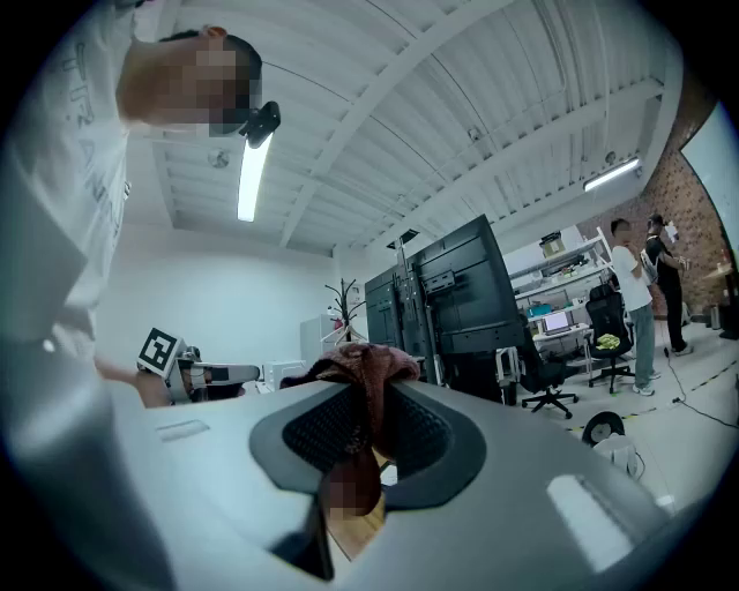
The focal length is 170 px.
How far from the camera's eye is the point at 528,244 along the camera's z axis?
2.48 metres

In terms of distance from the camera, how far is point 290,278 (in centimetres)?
256.2

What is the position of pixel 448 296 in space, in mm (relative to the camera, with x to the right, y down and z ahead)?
(429, 19, 934)

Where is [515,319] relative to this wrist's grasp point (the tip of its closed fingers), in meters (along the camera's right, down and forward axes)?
(0.640, 0.064, 0.531)

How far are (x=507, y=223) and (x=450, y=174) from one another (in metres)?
1.67

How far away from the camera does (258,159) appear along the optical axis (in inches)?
40.62

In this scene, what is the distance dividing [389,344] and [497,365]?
1.11 m

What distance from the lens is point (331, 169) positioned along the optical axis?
1.64 meters

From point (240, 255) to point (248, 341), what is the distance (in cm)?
125.4

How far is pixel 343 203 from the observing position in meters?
2.19

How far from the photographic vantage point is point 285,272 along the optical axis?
2541mm

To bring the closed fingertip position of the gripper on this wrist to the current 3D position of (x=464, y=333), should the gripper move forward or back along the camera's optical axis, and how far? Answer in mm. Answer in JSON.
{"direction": "forward", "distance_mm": 707}

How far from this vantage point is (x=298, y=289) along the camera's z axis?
8.493ft

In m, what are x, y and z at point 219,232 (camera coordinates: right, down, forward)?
(-2.317, -0.914, 2.045)

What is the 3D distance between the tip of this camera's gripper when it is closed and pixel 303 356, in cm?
236.9

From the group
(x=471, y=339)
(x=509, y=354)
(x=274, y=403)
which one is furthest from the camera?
(x=509, y=354)

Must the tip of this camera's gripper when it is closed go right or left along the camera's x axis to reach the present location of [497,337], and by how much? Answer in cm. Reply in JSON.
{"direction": "right", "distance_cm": 57.3}

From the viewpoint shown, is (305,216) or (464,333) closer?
(464,333)

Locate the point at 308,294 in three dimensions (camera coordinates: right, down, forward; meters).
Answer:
(-1.015, 0.035, 2.657)

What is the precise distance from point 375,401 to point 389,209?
104.70 inches

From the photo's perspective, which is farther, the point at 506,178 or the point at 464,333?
the point at 506,178

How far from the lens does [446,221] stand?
2.68 metres

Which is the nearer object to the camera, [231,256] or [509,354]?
[231,256]

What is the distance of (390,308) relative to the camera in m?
1.23

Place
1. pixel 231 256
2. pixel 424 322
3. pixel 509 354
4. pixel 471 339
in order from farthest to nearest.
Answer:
1. pixel 509 354
2. pixel 231 256
3. pixel 424 322
4. pixel 471 339

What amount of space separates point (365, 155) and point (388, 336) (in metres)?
1.80

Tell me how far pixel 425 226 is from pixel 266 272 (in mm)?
2675
